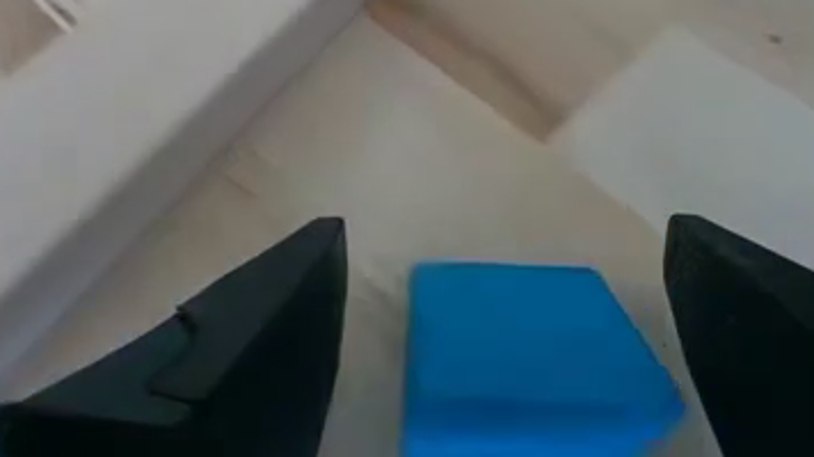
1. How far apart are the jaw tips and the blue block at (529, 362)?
I estimate 20mm.
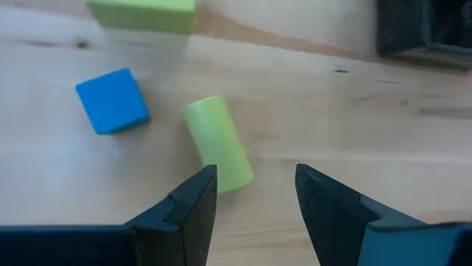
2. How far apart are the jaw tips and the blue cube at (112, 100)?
I estimate 93mm.
